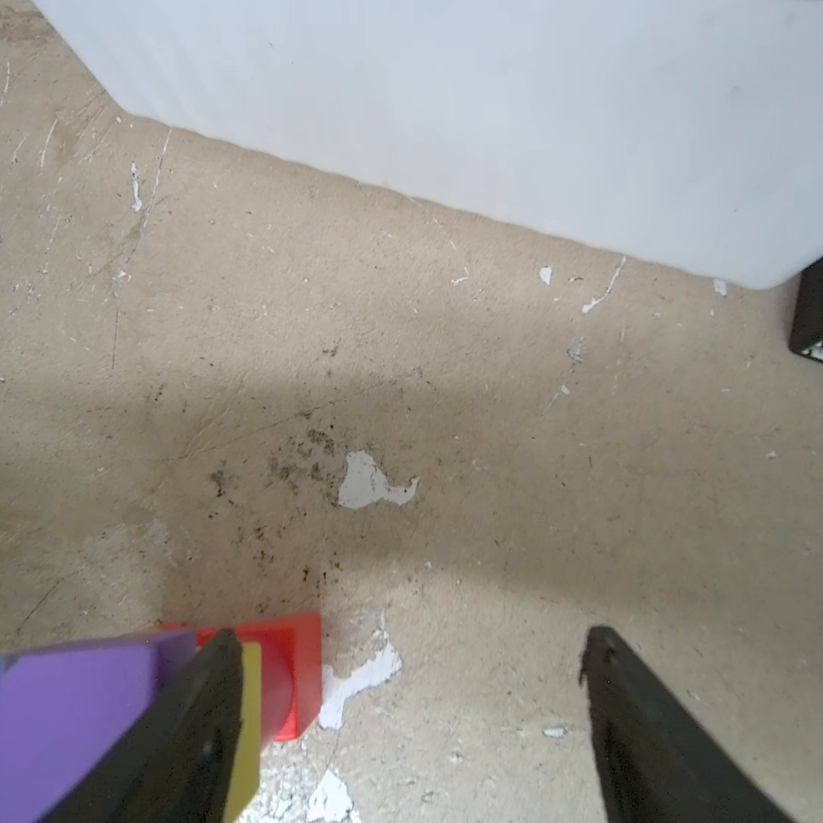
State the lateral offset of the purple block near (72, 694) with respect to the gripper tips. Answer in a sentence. The left/right displacement of the purple block near (72, 694) relative to the tool tip is 0.056 meters to the left.
